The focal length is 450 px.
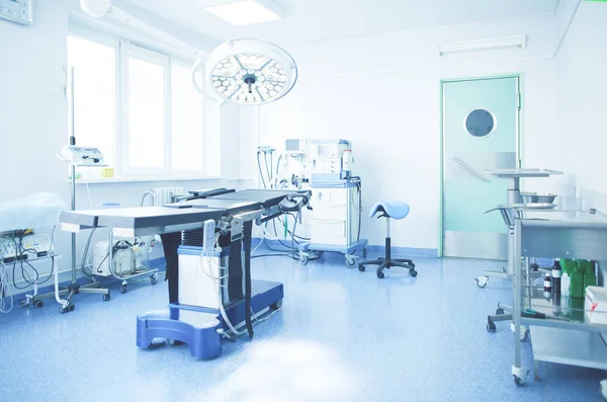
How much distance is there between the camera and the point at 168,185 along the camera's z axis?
4980 millimetres

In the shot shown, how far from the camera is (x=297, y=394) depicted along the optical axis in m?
2.09

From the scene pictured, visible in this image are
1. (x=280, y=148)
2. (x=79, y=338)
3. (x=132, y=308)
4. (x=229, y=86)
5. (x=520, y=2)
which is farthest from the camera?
(x=280, y=148)

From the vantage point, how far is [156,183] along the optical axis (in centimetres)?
484

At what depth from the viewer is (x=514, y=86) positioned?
16.2 feet

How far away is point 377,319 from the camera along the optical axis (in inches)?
124

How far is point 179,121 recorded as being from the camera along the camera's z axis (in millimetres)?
5562

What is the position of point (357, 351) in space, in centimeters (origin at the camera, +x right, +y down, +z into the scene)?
(31, 86, 258)

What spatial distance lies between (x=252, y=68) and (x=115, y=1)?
3.01m

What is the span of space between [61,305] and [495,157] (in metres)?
4.48

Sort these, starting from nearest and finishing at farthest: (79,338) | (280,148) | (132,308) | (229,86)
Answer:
(229,86)
(79,338)
(132,308)
(280,148)

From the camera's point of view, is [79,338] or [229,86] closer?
[229,86]

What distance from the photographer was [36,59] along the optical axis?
11.6 feet

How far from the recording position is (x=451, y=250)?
534 centimetres

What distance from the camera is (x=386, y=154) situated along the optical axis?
5.53 meters

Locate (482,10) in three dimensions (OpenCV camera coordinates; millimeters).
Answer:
(1834, -1953, 4645)

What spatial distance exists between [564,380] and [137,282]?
11.3ft

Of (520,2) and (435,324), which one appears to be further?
(520,2)

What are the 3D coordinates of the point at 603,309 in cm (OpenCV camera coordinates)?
(137, 49, 206)

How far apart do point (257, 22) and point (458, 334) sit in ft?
12.5

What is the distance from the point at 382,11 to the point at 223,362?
383 cm

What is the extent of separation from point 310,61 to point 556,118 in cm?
296

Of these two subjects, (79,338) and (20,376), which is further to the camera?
(79,338)
